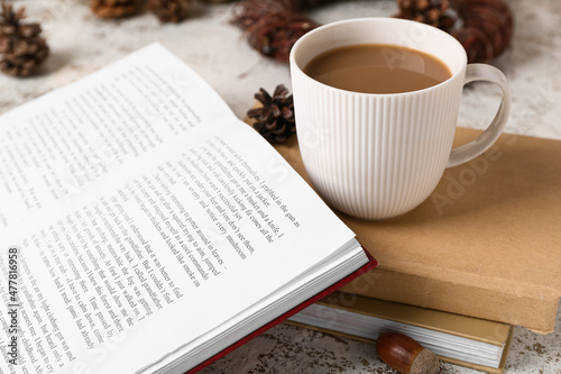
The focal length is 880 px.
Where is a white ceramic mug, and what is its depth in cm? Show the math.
Pixel: (385, 126)
Edges: (306, 171), (488, 65)
Apparent span = √((488 − 306)² + (171 − 65)²) = 211 px
Real span ≈ 10.3 cm
Depth = focal length × real span ÷ apparent span = 880 × 10.3 ÷ 211 = 43.0 cm
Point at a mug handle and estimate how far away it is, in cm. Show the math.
Pixel: (496, 121)
Edges: (472, 158), (496, 69)
Apparent span = √((496 − 472)² + (158 − 69)²) = 92 px
Real span ≈ 4.9 cm
Depth = focal length × real span ÷ apparent span = 880 × 4.9 ÷ 92 = 46.9 cm
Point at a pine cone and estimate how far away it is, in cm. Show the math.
Pixel: (274, 115)
Edges: (276, 87), (276, 142)
Apparent span = 142 − 87 = 55 px
Real span ≈ 3.2 cm
Depth = focal length × real span ÷ apparent span = 880 × 3.2 ÷ 55 = 51.2 cm
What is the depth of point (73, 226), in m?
0.45
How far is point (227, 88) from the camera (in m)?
0.65
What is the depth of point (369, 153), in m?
0.42
